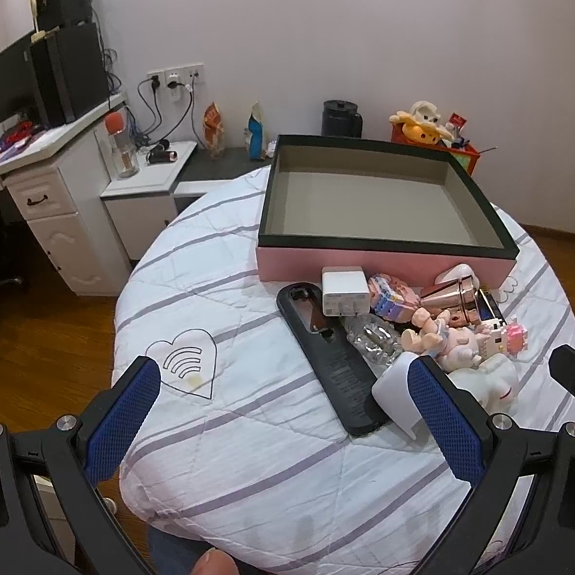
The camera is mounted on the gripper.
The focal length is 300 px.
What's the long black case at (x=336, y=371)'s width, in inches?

about 1.5 in

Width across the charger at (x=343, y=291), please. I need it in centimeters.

about 3.9 cm

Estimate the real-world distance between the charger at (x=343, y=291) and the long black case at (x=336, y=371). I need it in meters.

about 0.065 m

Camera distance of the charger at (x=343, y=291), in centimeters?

about 24.1 cm

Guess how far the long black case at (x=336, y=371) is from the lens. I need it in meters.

about 0.226 m

